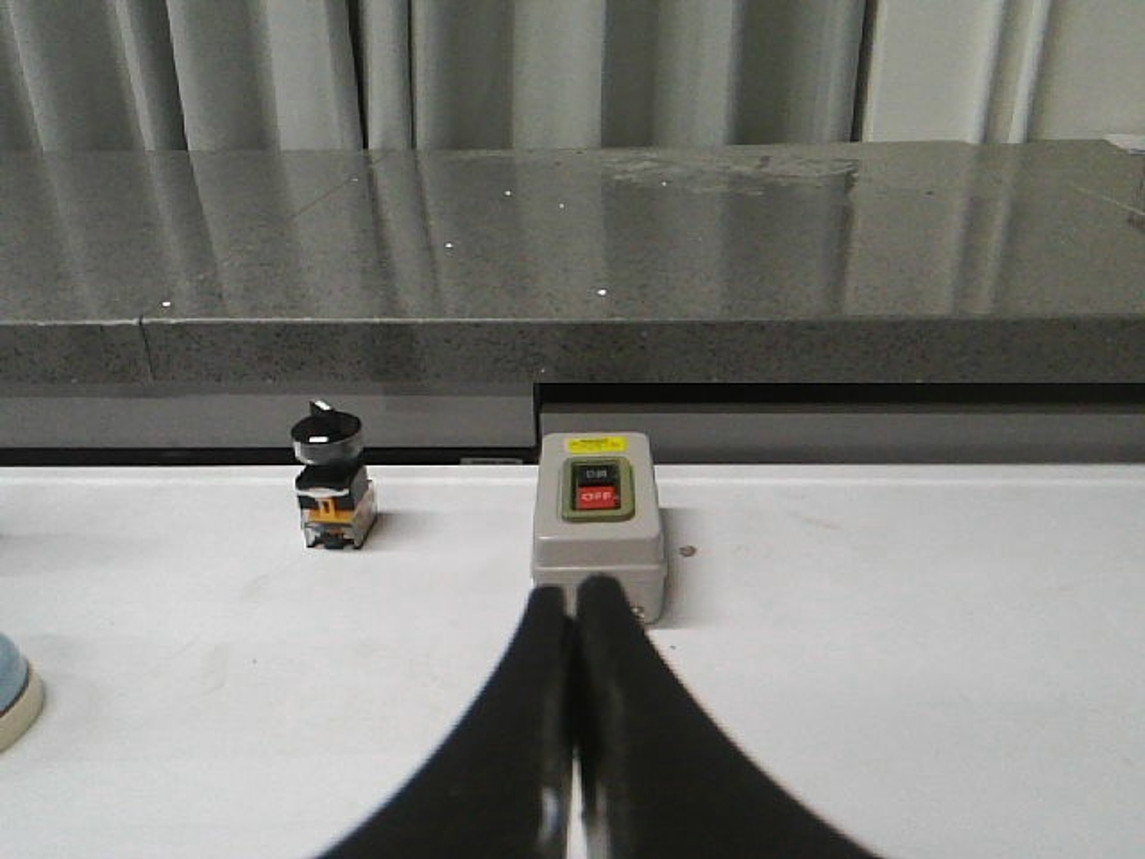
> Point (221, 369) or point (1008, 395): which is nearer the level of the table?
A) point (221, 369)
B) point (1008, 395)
B
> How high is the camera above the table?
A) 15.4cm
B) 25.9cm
B
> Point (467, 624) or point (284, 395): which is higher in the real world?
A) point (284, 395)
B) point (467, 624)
A
